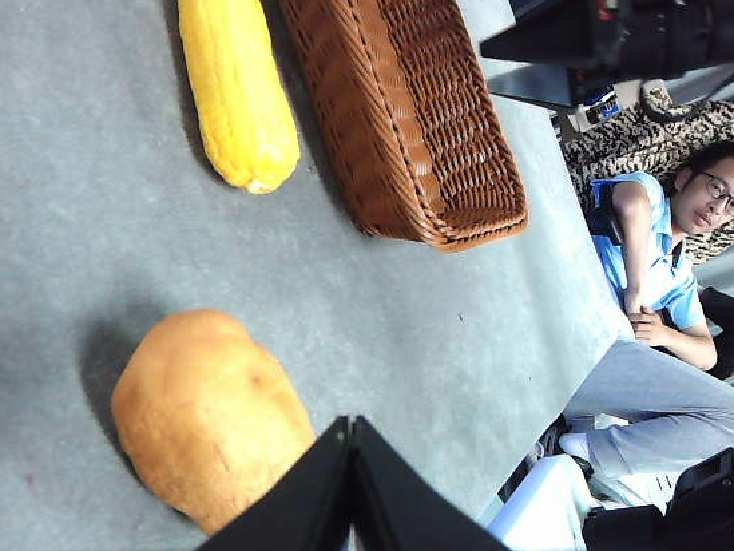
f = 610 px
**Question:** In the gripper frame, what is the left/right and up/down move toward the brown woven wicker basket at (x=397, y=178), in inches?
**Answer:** Shift 1.0 in to the right and 1.0 in up.

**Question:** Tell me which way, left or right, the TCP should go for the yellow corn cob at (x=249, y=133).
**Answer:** That's left.

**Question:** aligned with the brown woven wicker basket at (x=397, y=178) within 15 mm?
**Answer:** No.

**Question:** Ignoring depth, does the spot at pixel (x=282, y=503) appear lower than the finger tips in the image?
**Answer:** Yes.

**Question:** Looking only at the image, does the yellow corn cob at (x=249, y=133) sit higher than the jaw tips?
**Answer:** Yes.

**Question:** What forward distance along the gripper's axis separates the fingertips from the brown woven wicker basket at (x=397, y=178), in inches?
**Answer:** Roughly 8.7 in.

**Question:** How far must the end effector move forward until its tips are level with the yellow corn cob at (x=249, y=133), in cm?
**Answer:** Estimated 17.1 cm.

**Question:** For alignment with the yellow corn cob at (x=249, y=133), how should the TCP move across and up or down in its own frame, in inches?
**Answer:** To center the yellow corn cob at (x=249, y=133) on the tool axis, the gripper moves 1.8 in to the left and 2.0 in up.

